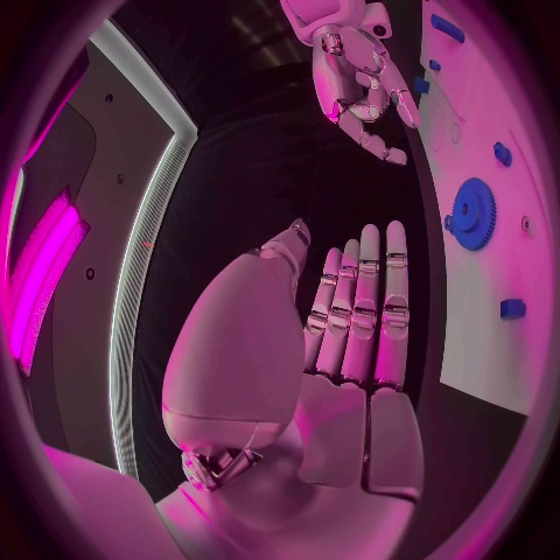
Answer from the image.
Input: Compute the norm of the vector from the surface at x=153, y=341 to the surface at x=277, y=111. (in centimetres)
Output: Just about 160.3cm.
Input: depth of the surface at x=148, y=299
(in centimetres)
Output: It's about 91.3cm away.
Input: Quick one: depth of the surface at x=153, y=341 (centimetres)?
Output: Depth: 80.1cm.
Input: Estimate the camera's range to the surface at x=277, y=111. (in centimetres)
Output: Its depth is about 98.8cm.
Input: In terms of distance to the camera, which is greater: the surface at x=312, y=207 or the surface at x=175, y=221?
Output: The surface at x=175, y=221 is further away.
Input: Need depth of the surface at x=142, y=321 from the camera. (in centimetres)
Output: About 88.4cm.
